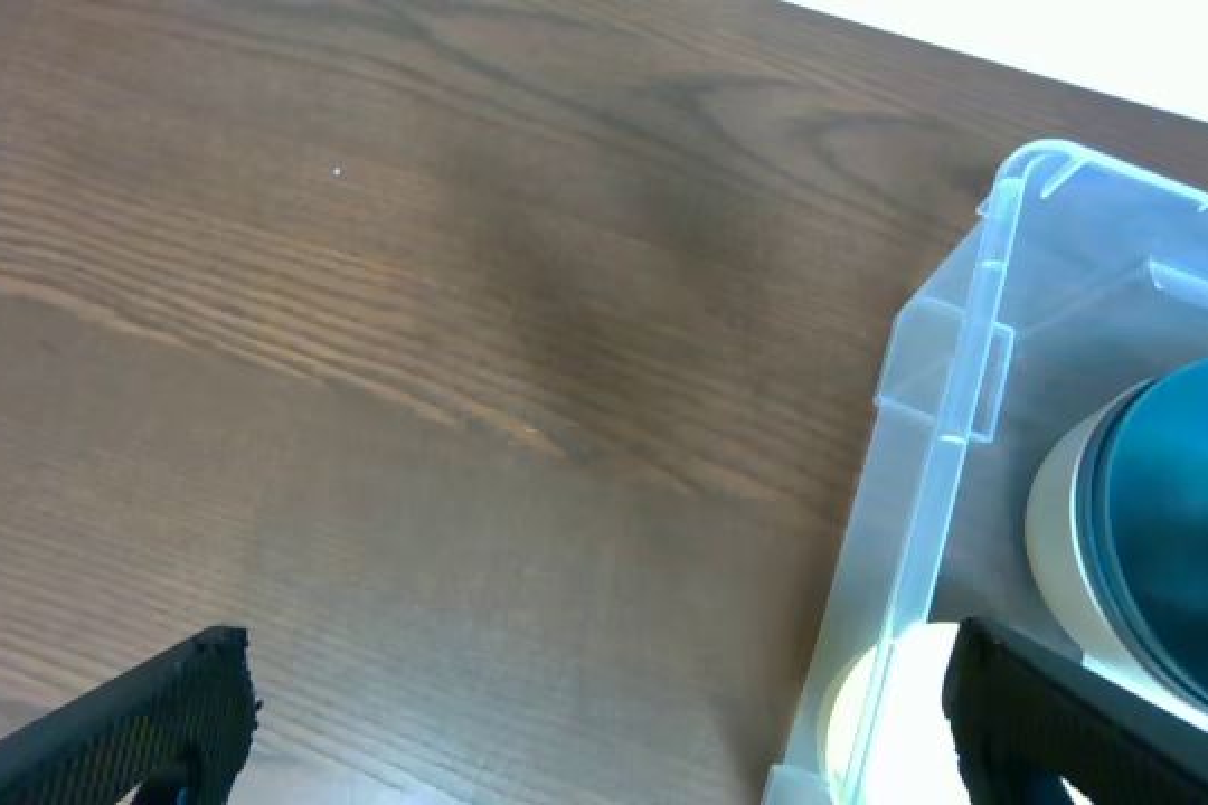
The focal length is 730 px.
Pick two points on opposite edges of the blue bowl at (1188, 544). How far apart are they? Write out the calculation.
Physical span ≈ 14.8 cm
Opposite edges: (1188, 367), (1188, 696)
Span in pixels = 696 − 367 = 329 px
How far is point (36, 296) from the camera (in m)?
0.399
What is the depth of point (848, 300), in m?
0.440
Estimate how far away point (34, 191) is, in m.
0.416
